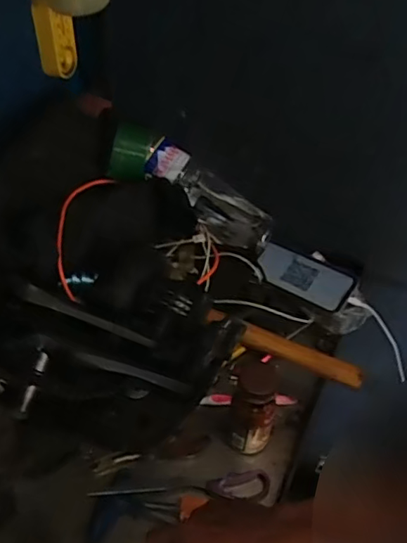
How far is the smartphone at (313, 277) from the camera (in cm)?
78.3
